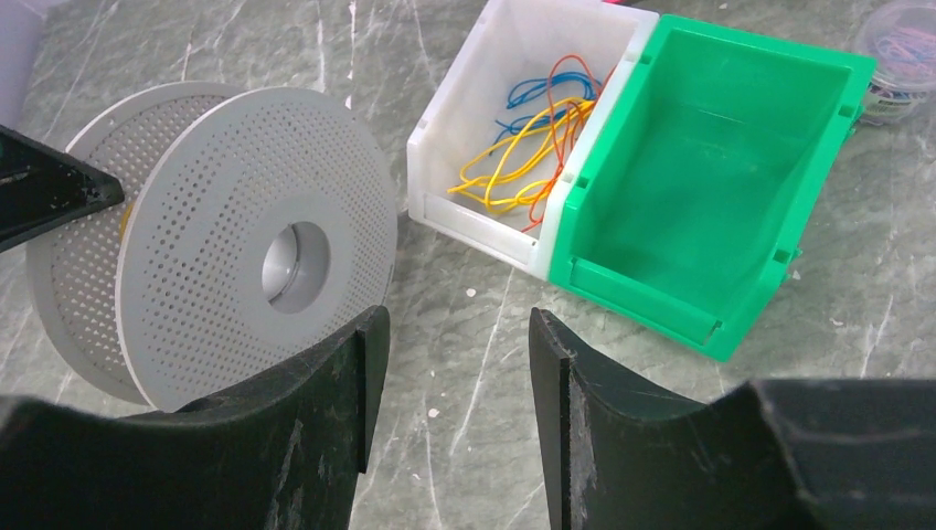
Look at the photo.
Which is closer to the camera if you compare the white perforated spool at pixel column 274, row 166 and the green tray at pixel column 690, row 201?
the white perforated spool
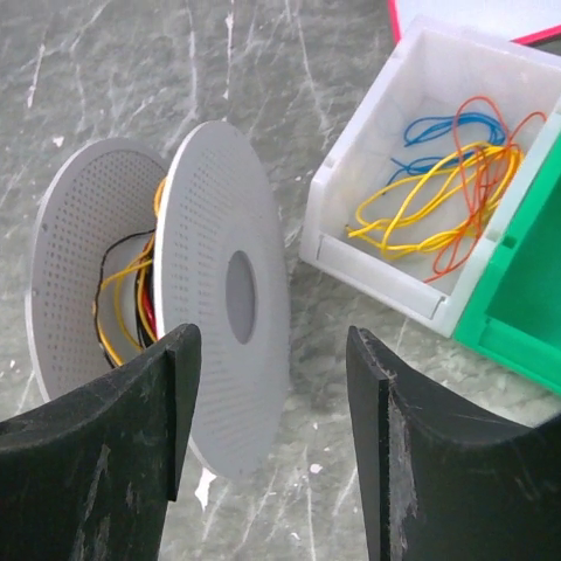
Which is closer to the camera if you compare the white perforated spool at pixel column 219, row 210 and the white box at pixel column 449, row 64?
the white perforated spool
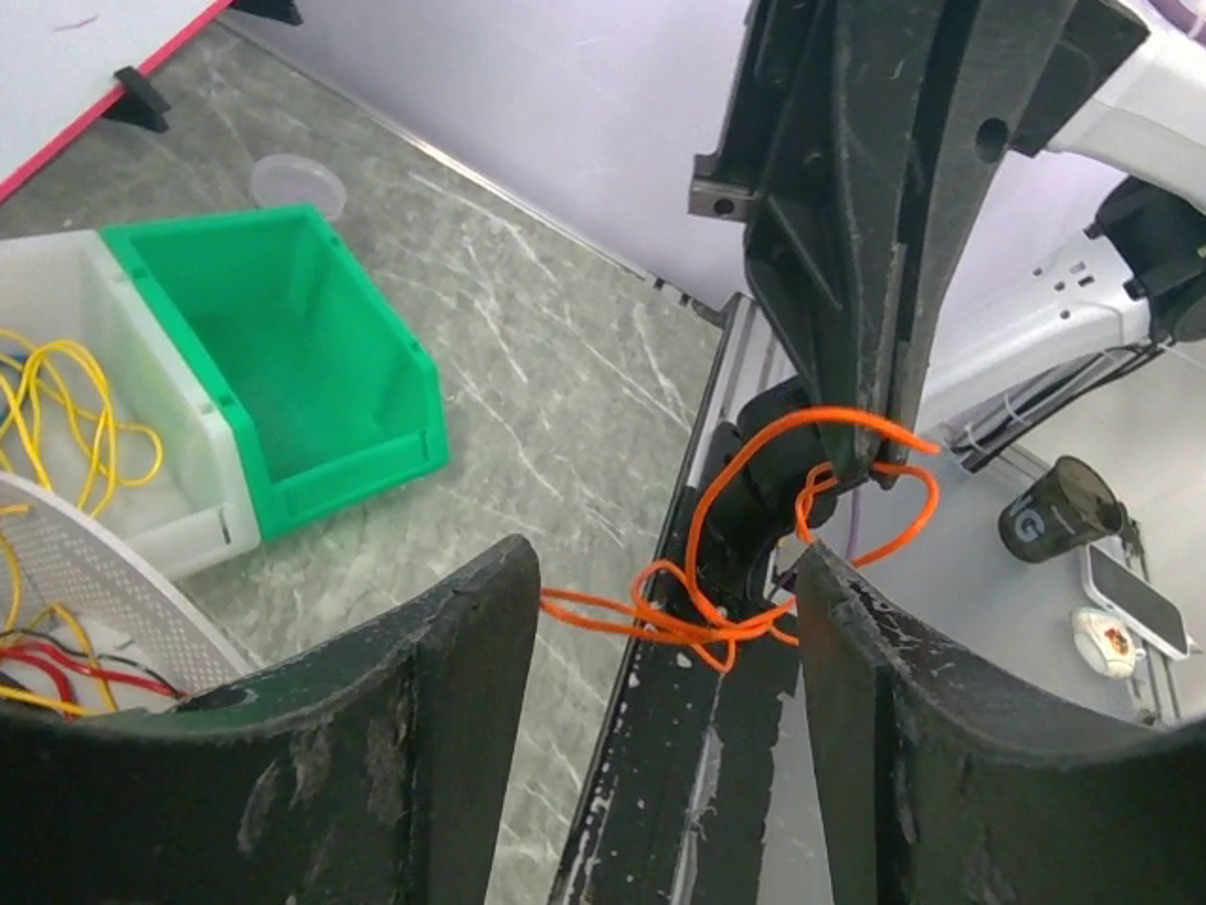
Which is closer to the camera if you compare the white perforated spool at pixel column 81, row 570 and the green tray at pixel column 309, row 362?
the white perforated spool
